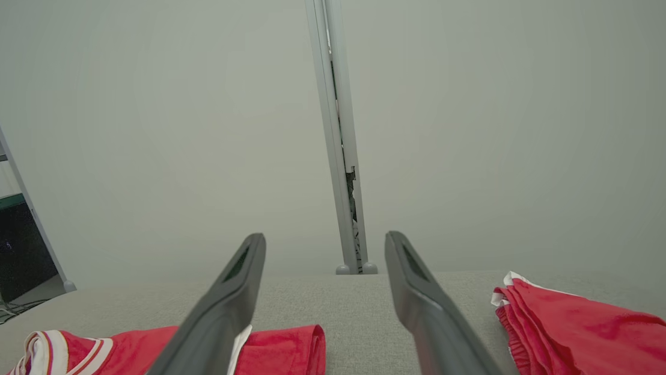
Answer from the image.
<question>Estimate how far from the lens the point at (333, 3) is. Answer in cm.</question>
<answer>66.2 cm</answer>
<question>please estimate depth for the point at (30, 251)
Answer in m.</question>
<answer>1.473 m</answer>
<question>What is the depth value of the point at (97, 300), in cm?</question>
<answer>50.9 cm</answer>
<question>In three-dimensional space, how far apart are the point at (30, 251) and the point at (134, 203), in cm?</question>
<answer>129.6 cm</answer>
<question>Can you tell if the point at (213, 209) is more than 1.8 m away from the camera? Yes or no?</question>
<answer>no</answer>
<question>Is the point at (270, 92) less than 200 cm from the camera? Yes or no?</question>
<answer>yes</answer>
